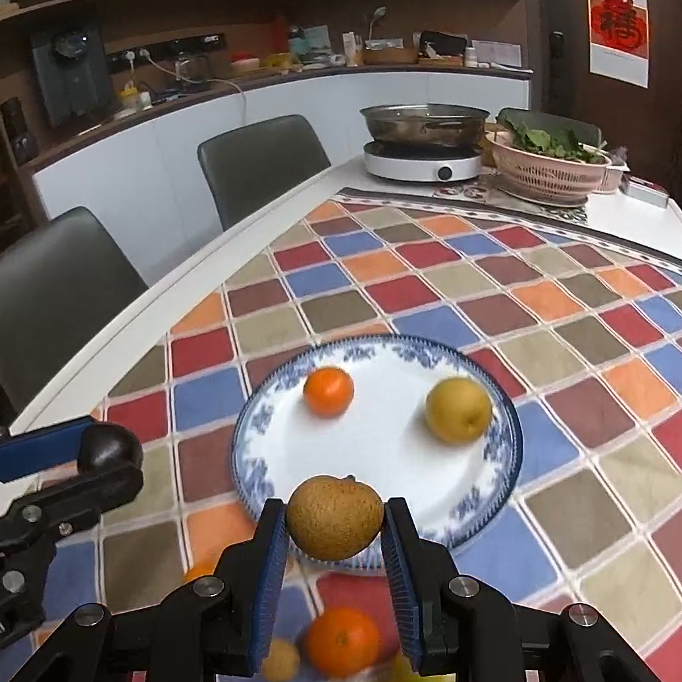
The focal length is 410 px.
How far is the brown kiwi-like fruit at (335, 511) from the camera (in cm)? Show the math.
Physical size ~ 2.5 cm
Endpoints: (335, 476), (335, 562)
Size in pixels = 562 - 476 = 86 px
Distance from the camera = focal length * physical size / size in pixels = 410 * 2.5 / 86 = 11.9 cm
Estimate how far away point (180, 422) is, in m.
0.347
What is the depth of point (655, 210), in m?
0.629
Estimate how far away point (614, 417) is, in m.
0.292
